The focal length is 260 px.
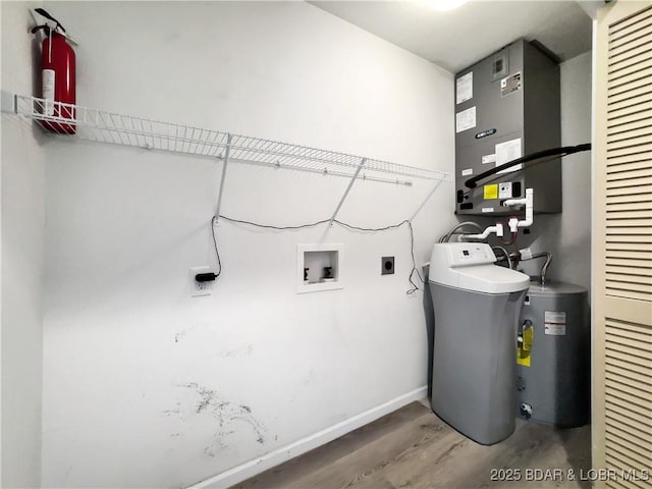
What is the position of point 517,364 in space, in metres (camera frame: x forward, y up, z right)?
(1.74, -0.81, 1.30)

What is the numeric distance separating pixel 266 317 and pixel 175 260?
1.70 feet

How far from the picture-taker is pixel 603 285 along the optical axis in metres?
1.15

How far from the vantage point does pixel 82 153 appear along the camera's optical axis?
3.20 feet

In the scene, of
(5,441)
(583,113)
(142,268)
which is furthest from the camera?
(583,113)

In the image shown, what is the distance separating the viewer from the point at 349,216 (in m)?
1.62

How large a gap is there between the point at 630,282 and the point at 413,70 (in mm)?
1768

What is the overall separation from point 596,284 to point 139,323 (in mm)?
2029

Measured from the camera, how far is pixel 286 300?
141 centimetres

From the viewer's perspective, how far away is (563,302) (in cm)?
164

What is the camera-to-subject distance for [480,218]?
7.61 ft

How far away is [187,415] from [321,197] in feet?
4.14

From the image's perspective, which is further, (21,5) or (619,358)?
(619,358)

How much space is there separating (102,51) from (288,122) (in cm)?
78

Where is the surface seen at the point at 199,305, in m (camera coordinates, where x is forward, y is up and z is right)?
(1.19, -0.28, -0.59)

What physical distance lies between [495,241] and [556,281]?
524 millimetres

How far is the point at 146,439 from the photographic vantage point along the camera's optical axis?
1091 mm

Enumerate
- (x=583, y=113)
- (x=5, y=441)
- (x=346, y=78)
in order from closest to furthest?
(x=5, y=441)
(x=346, y=78)
(x=583, y=113)

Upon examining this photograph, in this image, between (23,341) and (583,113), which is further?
(583,113)

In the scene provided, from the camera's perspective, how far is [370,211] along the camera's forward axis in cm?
170

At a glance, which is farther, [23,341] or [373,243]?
[373,243]

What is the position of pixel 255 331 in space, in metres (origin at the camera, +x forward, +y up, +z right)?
(1.32, -0.45, -0.37)

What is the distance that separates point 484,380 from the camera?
1499mm
